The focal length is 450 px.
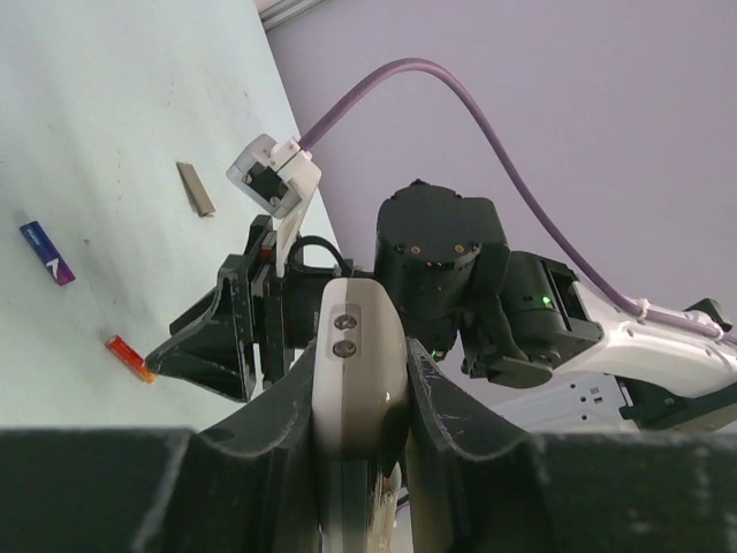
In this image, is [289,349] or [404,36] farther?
[404,36]

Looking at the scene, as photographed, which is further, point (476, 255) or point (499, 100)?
point (499, 100)

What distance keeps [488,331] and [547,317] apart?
0.042 meters

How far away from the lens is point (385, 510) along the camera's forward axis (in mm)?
111

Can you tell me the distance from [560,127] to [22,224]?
0.754 meters

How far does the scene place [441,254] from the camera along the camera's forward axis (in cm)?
22.3

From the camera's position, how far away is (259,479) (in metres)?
0.053

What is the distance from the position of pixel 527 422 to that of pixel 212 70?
0.574 metres

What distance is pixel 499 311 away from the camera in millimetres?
269

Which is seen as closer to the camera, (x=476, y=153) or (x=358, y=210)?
(x=476, y=153)

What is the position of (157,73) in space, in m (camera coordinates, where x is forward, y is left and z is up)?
(0.459, 0.222, 0.213)

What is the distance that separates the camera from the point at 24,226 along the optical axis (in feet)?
0.891

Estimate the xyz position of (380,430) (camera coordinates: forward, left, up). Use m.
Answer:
(0.090, -0.002, -0.030)

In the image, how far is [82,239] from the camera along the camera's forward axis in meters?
0.311

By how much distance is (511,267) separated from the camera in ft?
0.992

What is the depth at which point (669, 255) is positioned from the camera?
2.412ft

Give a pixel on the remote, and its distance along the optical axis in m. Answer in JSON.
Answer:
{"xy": [359, 357], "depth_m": 0.098}

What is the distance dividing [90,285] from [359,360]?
0.929 feet
